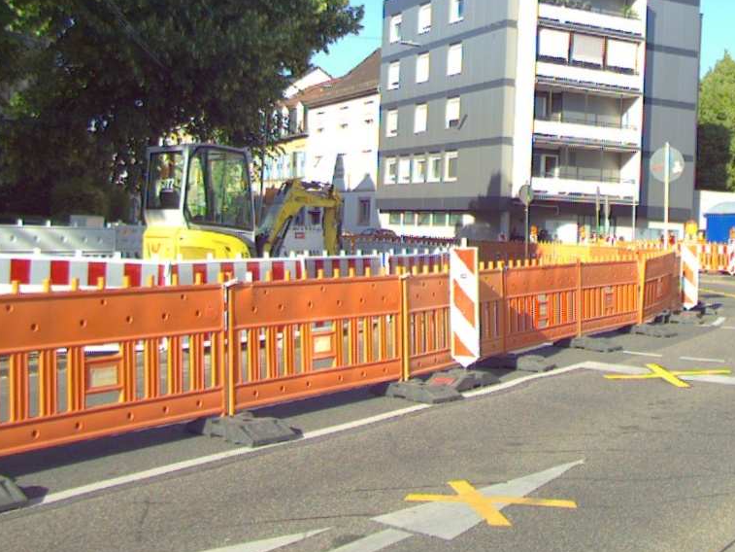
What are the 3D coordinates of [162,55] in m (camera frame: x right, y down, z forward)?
(-3.67, -3.78, 17.07)

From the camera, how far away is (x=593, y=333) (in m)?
12.0

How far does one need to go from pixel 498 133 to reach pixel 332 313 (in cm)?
3975

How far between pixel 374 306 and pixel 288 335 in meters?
1.12

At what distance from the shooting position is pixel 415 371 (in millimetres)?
9024

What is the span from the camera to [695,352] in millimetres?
11236

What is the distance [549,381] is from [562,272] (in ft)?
10.9

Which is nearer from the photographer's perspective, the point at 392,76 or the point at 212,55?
the point at 212,55

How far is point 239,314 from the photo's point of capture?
282 inches

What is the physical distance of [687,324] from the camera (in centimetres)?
1430

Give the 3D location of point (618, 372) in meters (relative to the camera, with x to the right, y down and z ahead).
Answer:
(2.54, 0.94, 9.71)

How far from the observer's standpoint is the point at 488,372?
9.36 metres

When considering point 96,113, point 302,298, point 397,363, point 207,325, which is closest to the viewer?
point 207,325

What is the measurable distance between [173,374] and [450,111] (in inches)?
1801

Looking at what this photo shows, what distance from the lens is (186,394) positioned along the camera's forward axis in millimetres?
6803

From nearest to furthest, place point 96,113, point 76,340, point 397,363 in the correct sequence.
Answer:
point 76,340 < point 397,363 < point 96,113

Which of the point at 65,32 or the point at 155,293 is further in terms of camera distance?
the point at 65,32

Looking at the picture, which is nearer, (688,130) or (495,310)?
(495,310)

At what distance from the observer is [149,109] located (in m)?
17.8

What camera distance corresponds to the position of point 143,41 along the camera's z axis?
16.7 m

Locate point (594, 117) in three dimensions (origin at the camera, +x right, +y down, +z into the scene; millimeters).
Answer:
(11824, -7929, 49120)

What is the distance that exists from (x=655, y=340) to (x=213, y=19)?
9705 mm

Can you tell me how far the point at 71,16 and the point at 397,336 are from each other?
10969 millimetres
